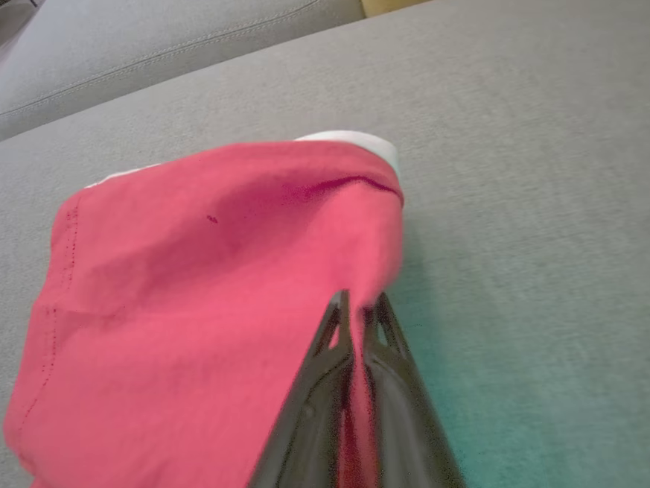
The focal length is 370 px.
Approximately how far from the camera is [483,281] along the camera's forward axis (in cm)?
17.6

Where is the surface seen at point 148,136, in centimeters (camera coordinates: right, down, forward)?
(-14.1, -8.6, 31.1)

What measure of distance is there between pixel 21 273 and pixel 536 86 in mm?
390

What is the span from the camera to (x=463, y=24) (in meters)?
0.301

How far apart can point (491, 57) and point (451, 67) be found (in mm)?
31

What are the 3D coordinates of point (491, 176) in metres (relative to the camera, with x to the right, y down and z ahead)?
(0.098, -0.039, 0.211)

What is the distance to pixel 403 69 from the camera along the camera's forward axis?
30.2 centimetres

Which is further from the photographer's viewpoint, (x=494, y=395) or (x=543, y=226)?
(x=543, y=226)

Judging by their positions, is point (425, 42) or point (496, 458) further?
point (425, 42)

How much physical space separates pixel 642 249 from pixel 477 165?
96 mm

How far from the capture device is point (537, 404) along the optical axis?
141mm

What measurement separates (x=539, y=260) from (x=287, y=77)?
263 millimetres

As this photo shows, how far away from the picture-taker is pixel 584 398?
0.137 metres

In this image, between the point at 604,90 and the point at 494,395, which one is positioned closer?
the point at 494,395

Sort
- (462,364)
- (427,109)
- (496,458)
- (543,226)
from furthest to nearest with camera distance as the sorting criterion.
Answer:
1. (427,109)
2. (543,226)
3. (462,364)
4. (496,458)

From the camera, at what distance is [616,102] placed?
22.1 cm

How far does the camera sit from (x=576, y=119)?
0.728 feet

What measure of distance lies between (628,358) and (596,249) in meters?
0.054

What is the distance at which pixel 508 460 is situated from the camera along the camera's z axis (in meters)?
0.133

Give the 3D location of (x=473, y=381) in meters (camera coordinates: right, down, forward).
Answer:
(0.065, 0.060, 0.152)

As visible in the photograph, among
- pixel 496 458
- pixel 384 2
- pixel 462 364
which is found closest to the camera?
pixel 496 458

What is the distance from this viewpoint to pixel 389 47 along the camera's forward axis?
312 mm

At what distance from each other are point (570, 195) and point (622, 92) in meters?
0.099
